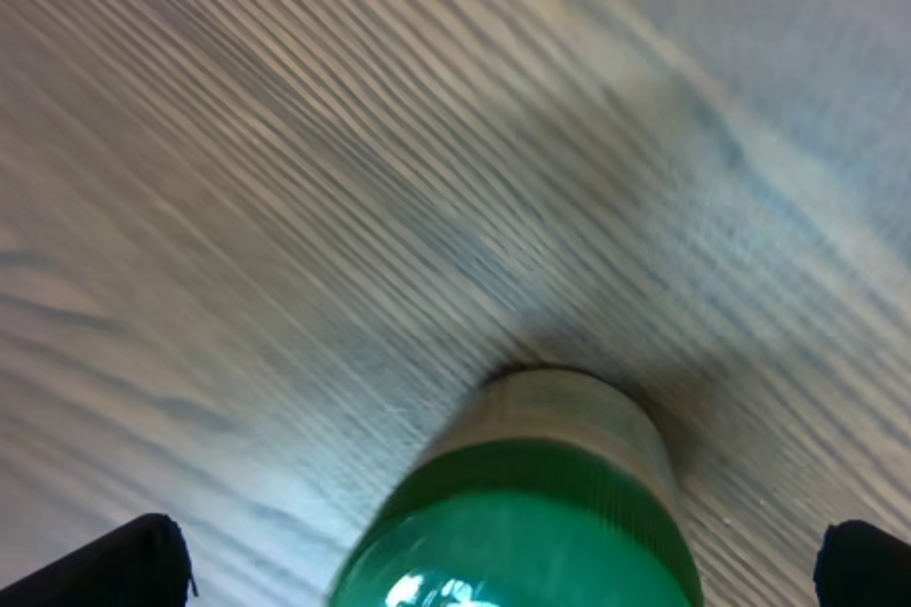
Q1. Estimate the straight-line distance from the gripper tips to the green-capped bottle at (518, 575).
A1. I'd put it at 0.7 centimeters.

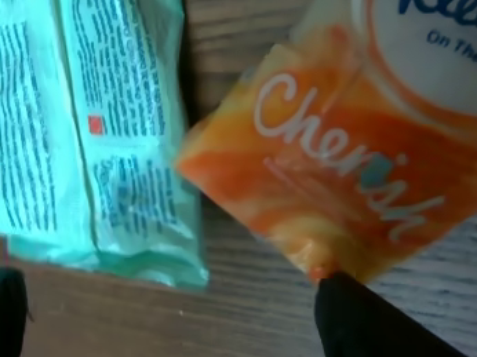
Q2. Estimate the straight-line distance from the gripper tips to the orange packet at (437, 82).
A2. I'd put it at 6.5 centimeters.

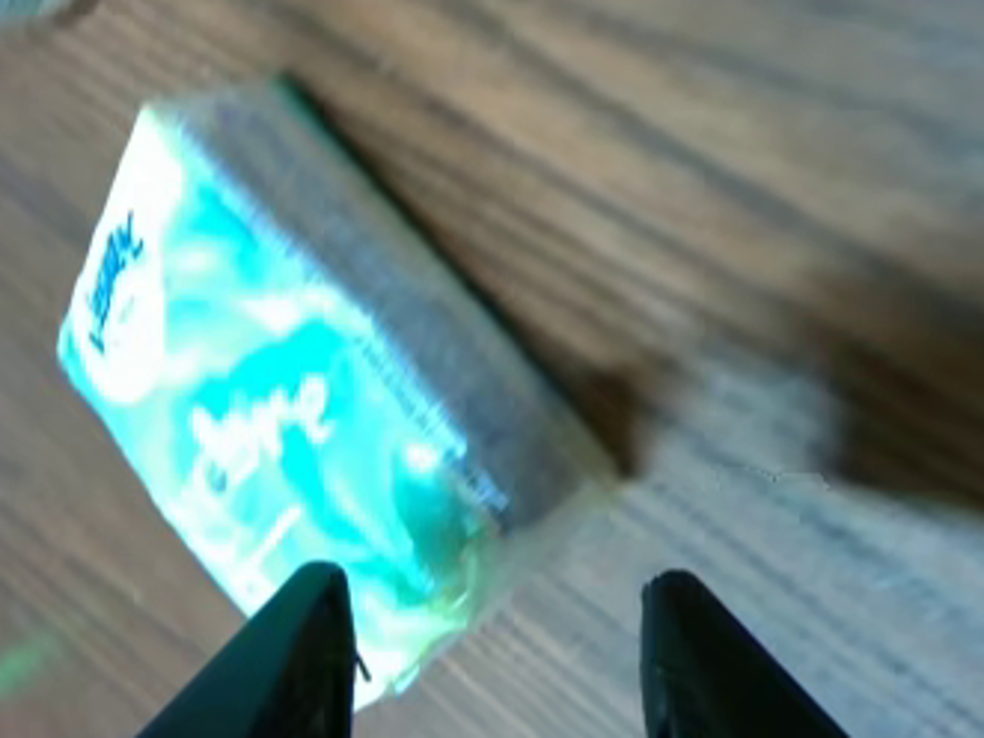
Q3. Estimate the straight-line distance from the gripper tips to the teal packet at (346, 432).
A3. I'd put it at 3.2 centimeters.

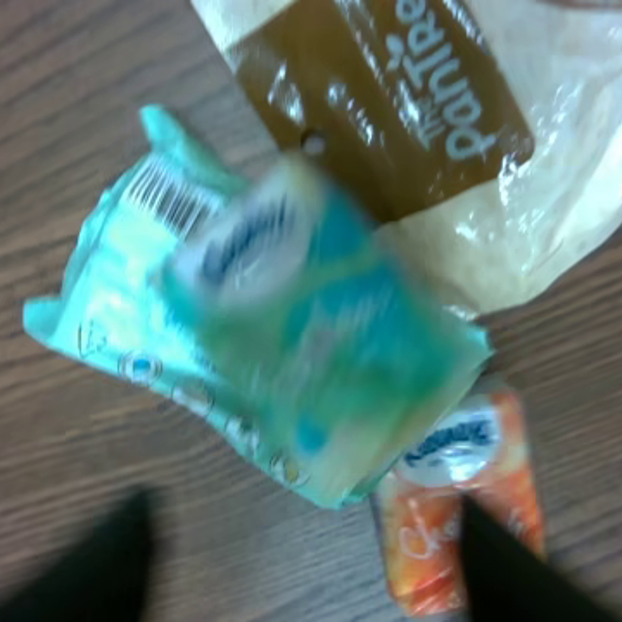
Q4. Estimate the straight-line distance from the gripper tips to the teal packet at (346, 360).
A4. I'd put it at 4.1 centimeters.

